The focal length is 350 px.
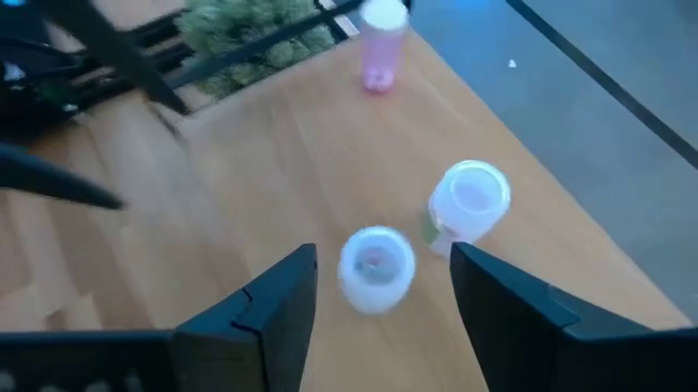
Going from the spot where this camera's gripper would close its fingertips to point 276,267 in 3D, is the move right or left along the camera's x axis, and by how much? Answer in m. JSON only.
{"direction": "left", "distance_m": 0.030}

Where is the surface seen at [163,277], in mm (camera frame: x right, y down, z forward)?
(-189, 78, 342)

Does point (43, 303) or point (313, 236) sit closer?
point (313, 236)

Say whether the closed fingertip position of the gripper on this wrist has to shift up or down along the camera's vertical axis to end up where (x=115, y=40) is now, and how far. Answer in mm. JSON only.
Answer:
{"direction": "up", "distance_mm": 76}

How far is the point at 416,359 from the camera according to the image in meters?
0.184

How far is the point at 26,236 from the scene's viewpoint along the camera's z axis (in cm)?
35.5

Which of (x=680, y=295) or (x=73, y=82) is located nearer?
(x=73, y=82)

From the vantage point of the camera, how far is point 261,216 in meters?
0.213

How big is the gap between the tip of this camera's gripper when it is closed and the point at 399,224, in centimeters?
10.3

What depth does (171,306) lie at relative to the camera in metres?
0.331

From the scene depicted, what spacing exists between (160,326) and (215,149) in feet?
0.654

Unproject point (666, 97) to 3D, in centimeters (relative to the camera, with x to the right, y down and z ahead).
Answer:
(129.4, -41.6, 146.0)

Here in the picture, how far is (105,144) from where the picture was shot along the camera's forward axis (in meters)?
0.397

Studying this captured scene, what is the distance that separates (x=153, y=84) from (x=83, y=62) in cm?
38.3

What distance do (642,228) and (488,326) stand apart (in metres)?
1.518

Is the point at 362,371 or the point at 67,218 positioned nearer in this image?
the point at 362,371

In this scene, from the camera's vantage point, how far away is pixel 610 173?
1319mm

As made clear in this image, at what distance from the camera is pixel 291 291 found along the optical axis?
0.075 metres

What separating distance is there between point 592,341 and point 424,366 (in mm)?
146

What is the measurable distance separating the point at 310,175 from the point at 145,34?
370 mm

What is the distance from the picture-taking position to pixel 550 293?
72 millimetres

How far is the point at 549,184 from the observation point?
0.727 ft

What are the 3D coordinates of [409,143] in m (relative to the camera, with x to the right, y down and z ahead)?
(0.035, -0.035, 0.232)

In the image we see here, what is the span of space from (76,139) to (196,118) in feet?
0.869

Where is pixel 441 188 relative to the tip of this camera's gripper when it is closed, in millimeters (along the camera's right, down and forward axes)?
(29, -22, 59)

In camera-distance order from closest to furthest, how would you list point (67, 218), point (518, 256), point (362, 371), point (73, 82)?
point (362, 371), point (518, 256), point (67, 218), point (73, 82)

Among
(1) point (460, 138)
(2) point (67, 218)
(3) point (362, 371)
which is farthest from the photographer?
(2) point (67, 218)
